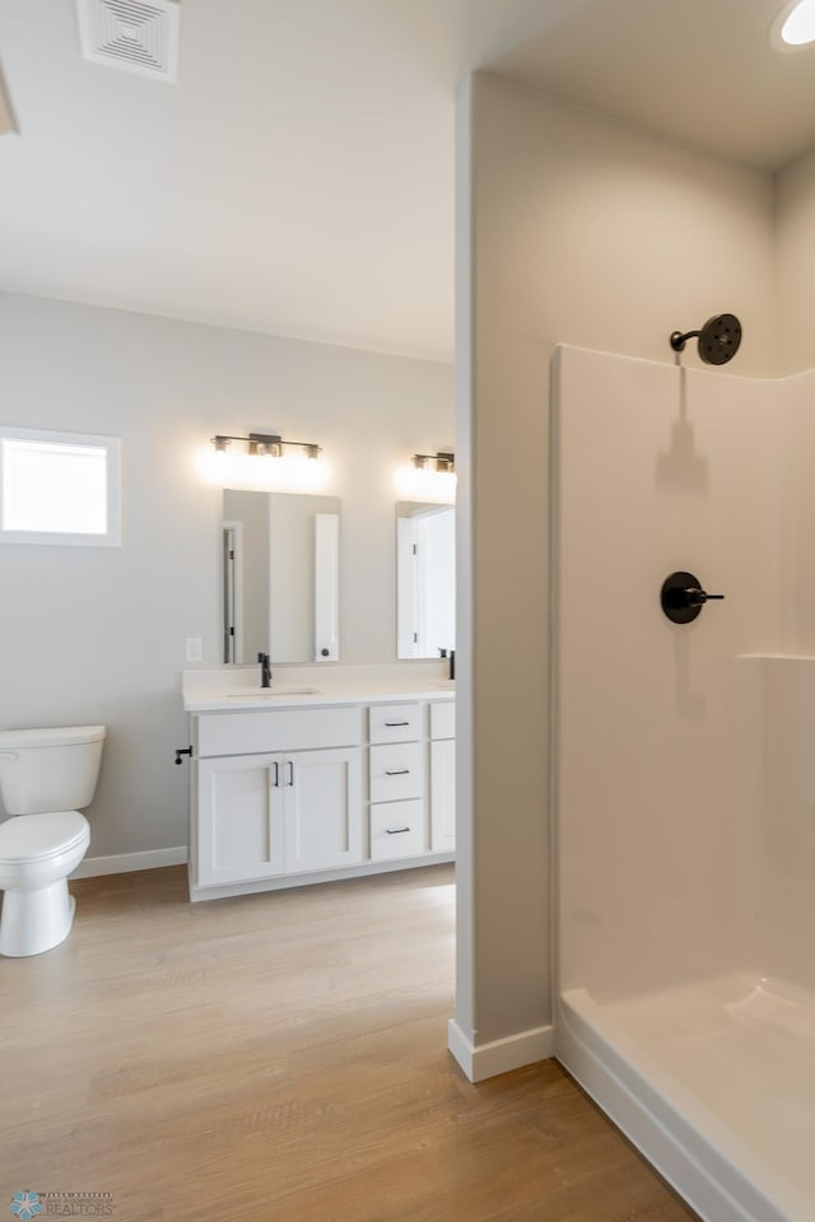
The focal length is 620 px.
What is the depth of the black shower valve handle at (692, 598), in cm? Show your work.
Edges: (659, 593), (724, 599)
Actual size ≈ 18.4 cm
Apparent size = √((724 − 659)² + (599 − 593)²) = 65 px
Distance from the camera = focal length × actual size / apparent size = 620 × 18.4 / 65 = 175.5 cm
